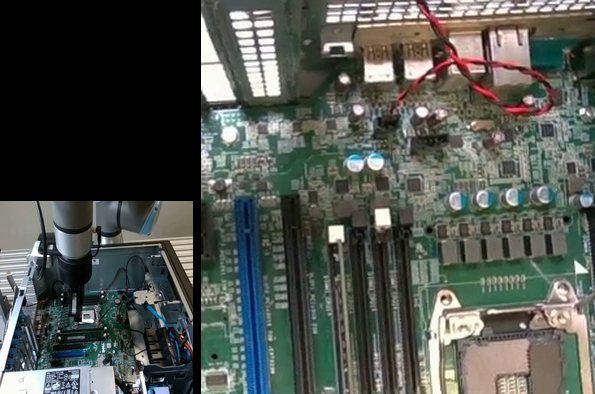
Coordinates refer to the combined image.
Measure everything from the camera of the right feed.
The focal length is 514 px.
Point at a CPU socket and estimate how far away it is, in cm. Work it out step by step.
Pixel: (511, 391)
Opposite edges: (431, 392), (593, 380)
Apparent size = √((593 - 431)² + (392 - 380)²) = 162 px
Actual size ≈ 7.8 cm
Depth = focal length × actual size / apparent size = 514 × 7.8 / 162 = 24.7 cm
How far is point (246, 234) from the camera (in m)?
0.226
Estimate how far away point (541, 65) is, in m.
0.240
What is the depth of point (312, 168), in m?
0.238
